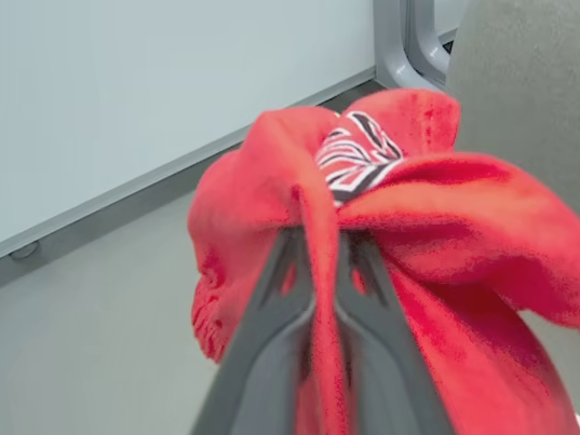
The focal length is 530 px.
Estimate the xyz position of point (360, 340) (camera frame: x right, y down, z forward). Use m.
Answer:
(0.010, 0.017, 0.075)

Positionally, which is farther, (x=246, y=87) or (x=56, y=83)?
(x=246, y=87)

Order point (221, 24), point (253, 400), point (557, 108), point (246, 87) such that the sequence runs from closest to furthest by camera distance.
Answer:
point (253, 400)
point (557, 108)
point (221, 24)
point (246, 87)

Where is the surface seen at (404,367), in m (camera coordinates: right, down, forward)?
(0.015, 0.020, 0.070)

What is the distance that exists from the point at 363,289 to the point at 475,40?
0.47 m

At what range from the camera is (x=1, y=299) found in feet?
2.21

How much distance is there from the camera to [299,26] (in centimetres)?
68.0

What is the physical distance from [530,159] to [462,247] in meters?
0.43

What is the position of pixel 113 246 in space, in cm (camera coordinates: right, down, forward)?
(-23.2, 3.8, 71.0)

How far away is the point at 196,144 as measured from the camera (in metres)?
0.70

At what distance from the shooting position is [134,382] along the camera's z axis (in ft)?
1.89

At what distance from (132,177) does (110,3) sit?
0.22m

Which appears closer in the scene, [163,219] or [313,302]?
[313,302]

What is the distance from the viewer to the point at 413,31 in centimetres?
77.8

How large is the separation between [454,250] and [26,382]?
2.008 ft

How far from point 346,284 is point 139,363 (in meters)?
0.56

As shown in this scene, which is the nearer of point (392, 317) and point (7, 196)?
point (392, 317)

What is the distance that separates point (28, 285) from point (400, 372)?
706 millimetres

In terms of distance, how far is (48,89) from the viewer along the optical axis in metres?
0.55

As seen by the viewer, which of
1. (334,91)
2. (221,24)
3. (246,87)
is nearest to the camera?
(221,24)

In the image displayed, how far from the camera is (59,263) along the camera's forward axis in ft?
2.30

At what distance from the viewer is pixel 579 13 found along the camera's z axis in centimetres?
40.0

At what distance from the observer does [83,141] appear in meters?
0.61
